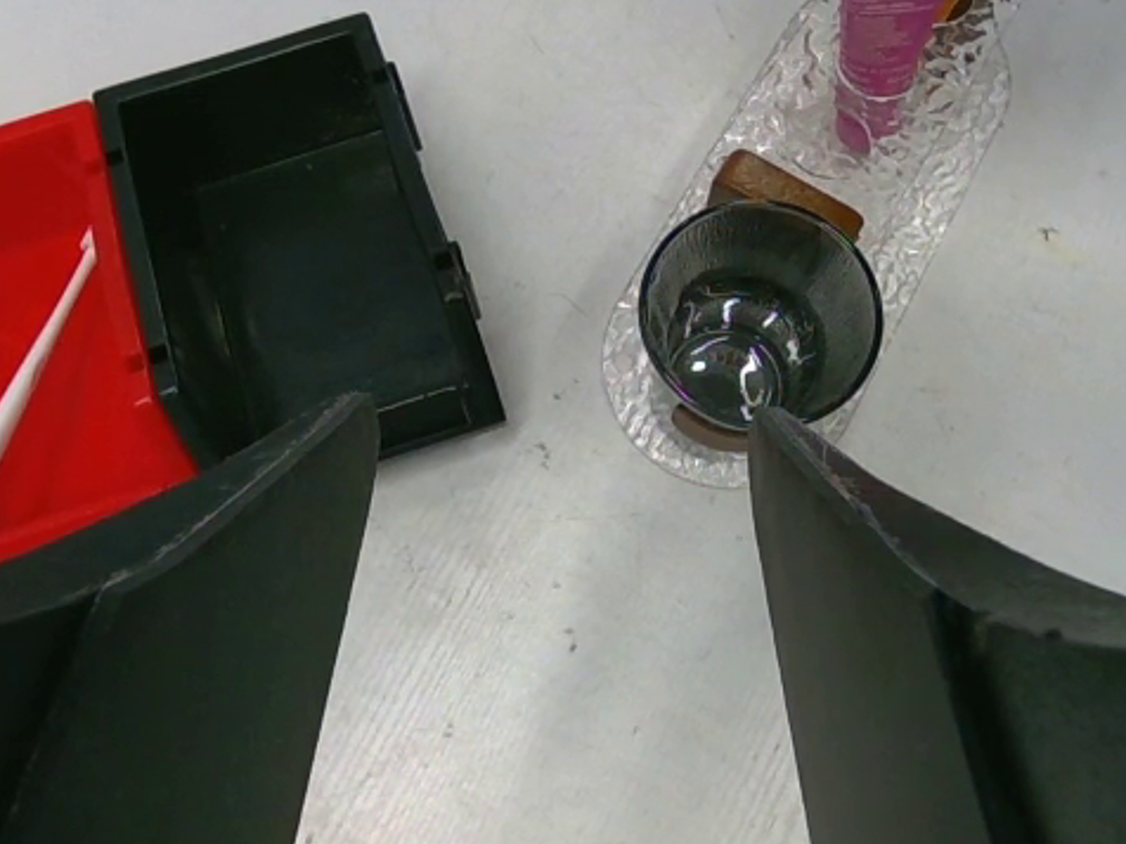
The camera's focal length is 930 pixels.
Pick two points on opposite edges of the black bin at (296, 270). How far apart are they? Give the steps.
Physical span ≈ 11.8 cm
Edges: (137, 304), (437, 216)
Span in the image = √((437 − 137)² + (304 − 216)²) = 313 px
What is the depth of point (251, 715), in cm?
9.9
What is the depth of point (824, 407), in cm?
30.9
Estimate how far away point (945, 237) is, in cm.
44.6
